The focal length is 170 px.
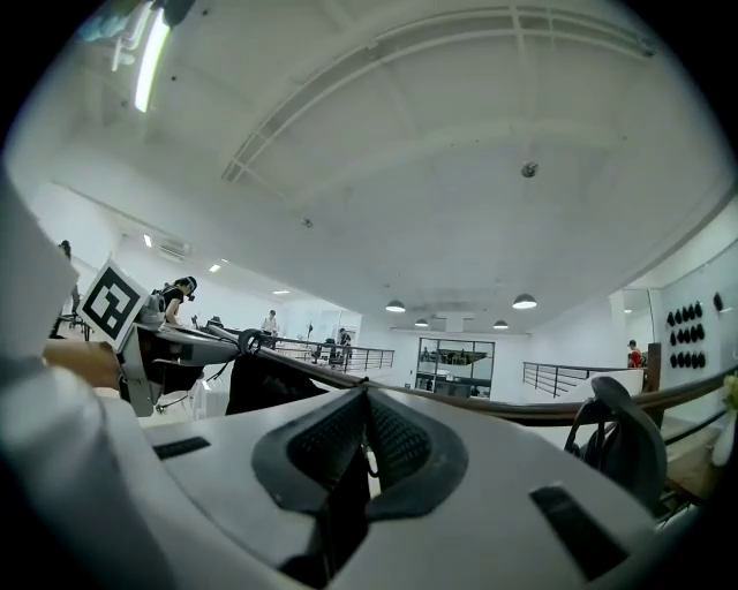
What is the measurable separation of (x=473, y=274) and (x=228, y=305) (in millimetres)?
7654

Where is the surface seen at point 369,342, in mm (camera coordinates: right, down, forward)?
(6, 1447, 6218)

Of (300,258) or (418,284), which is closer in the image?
(300,258)

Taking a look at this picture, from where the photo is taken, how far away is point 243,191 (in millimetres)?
2222

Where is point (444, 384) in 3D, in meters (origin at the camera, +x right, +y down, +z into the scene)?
(2.862, 3.103, 6.006)

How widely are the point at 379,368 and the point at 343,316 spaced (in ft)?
7.757

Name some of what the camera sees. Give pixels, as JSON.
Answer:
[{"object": "bag", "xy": [271, 385]}]

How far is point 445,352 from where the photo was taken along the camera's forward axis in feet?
20.746

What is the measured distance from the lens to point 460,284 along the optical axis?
14.457 feet

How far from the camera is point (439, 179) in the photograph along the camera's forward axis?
6.728 ft

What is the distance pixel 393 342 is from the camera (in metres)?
6.961

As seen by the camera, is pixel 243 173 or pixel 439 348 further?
pixel 439 348

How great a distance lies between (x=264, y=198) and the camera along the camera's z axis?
2.479 metres

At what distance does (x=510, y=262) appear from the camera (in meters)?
3.143

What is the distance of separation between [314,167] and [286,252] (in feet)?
5.497

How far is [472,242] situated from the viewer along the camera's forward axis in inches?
118.18

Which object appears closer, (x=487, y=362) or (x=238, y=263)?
(x=238, y=263)

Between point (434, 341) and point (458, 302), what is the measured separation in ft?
6.466
